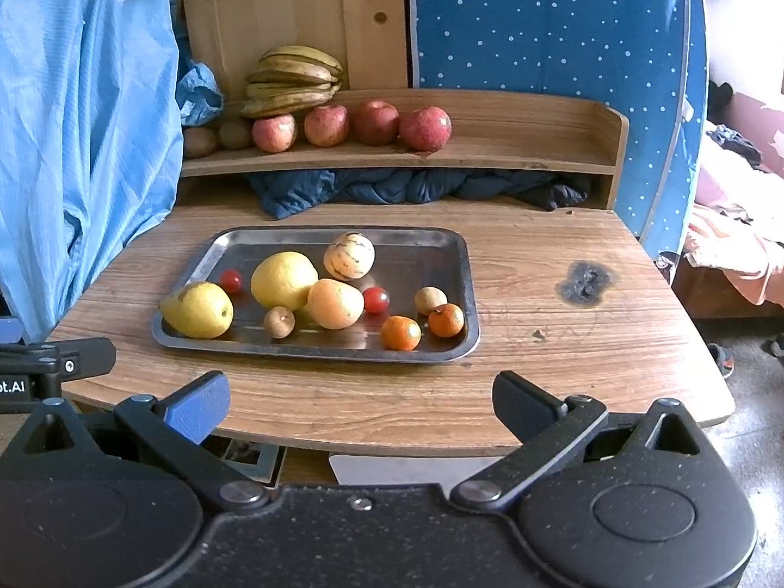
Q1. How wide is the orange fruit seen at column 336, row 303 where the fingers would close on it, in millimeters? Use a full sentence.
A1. A gripper closing on the orange fruit seen at column 336, row 303 needs an opening of about 49 millimeters.

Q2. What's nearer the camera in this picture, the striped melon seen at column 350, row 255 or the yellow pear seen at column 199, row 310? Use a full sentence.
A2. Between the striped melon seen at column 350, row 255 and the yellow pear seen at column 199, row 310, the lens is nearest to the yellow pear.

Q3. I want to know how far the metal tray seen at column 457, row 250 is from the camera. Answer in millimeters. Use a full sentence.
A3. The camera is separated from the metal tray seen at column 457, row 250 by 428 millimeters.

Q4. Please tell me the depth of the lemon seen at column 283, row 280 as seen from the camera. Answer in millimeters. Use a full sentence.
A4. The lemon seen at column 283, row 280 lies at roughly 353 millimeters from the camera.

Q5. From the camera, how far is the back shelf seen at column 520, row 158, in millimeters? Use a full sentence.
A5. Along the camera's viewing axis, the back shelf seen at column 520, row 158 is 497 millimeters out.

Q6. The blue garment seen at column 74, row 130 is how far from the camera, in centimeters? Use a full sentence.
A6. Relative to the camera, the blue garment seen at column 74, row 130 sits at a depth of 37.6 centimeters.

